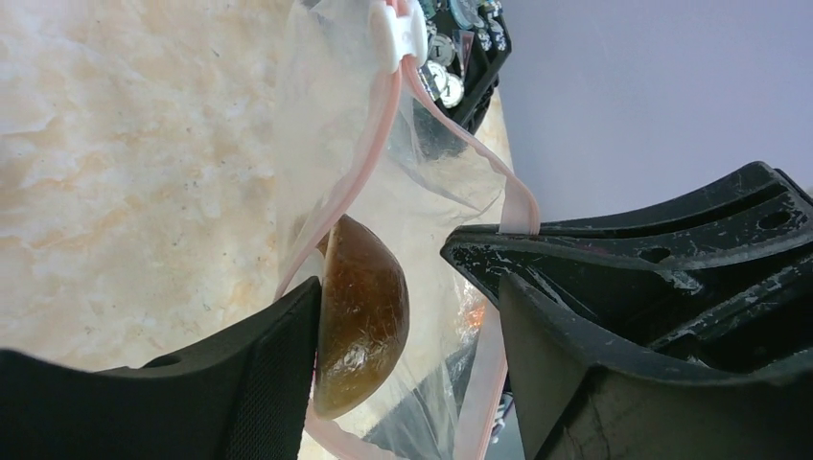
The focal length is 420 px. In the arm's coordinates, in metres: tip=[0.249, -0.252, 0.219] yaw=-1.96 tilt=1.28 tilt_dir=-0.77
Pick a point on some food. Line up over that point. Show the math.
Food: at (365, 297)
Where the gripper would land: (170, 301)
Gap right in the picture ≈ -0.019 m (measured parallel to the ground, though from here the point appears right of the landing spot)
Gap up in the picture ≈ -0.006 m
Picture right, in the arm's axes = (cos(yaw), sin(yaw)) = (cos(-1.96), sin(-1.96)) = (-0.379, -0.925)
Picture up, in the arm's axes = (-sin(yaw), cos(yaw)) = (0.925, -0.379)
Move = gap right × picture right + gap up × picture up = -0.019 × (-0.379, -0.925) + (-0.006) × (0.925, -0.379) = (0.002, 0.020) m
Goal = tip + move = (0.249, -0.252) + (0.002, 0.020) = (0.251, -0.232) m
Distance to move = √(0.002² + 0.020²) = 0.02010 m
Lined up already (within 0.02 m)? 0.02010 ≥ 0.02, so no
